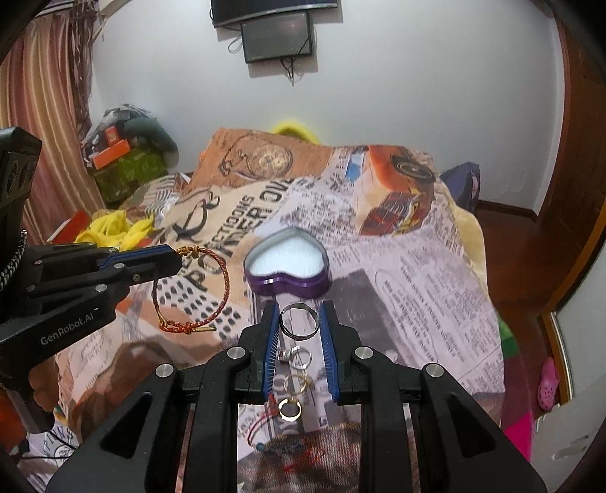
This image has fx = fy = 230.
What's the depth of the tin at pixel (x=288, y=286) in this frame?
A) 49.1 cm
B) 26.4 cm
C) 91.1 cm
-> B
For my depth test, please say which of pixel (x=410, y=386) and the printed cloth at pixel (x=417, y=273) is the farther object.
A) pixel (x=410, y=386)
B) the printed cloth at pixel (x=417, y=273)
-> B
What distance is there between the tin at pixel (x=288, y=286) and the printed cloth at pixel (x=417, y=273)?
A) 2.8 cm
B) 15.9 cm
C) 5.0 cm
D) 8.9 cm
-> B
